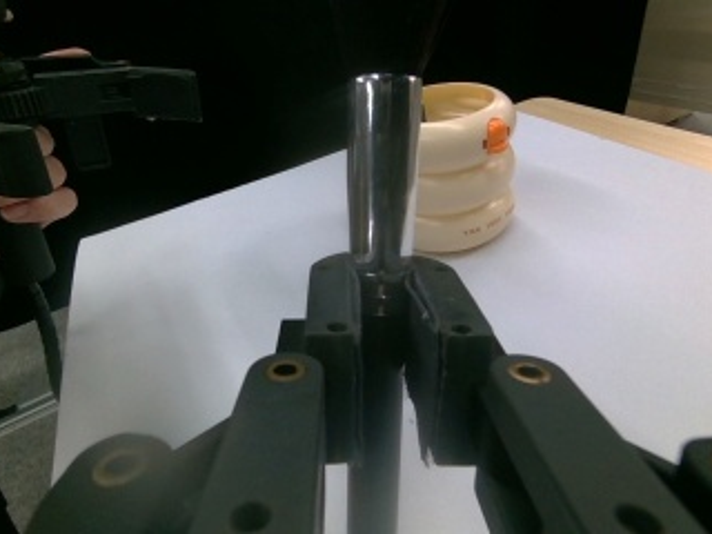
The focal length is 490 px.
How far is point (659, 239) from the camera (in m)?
0.32
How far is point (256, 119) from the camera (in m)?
0.85
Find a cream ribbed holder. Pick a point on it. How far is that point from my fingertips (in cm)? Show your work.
Where the fingertips would meet: at (373, 294), depth ≈ 11.2 cm
Cream ribbed holder: at (466, 203), depth ≈ 32.3 cm
Ahead = object depth - fingertip depth = 32.3 - 11.2 = 21.1 cm
Right of the fingertips ≈ 7.9 cm
Down from the fingertips ≈ -4.9 cm
Straight-line distance = sqrt(ahead^2 + right^2 + down^2) = sqrt(21.1^2 + 7.9^2 + (-4.9)^2) = 23.1 cm
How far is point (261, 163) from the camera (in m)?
0.90
